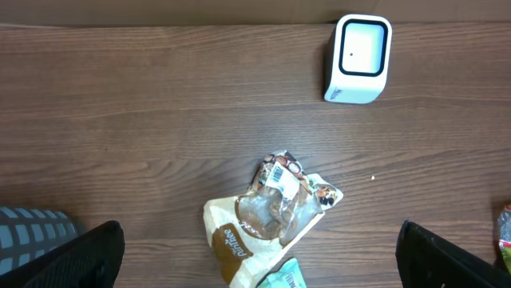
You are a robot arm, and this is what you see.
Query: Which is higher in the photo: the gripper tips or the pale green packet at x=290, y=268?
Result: the gripper tips
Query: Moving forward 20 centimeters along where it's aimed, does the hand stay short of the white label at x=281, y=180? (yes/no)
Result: yes
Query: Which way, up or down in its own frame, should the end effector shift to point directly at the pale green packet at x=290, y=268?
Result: down
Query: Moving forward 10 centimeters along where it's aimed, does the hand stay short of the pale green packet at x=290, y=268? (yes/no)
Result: yes
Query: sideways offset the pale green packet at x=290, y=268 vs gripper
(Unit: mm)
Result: 51 millimeters to the right
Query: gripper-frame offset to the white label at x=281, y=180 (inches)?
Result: 1.4 inches to the right; 5.6 inches down; 9.9 inches forward
